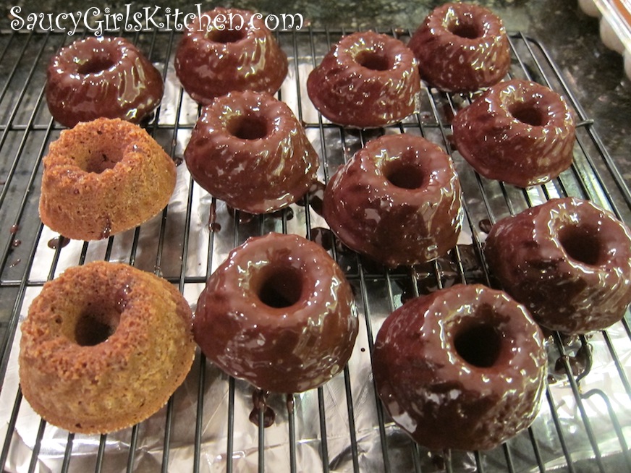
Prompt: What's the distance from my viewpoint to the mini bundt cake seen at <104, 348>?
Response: I'd say 36.3 centimetres.

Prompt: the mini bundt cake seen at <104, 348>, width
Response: roughly 9.3 centimetres

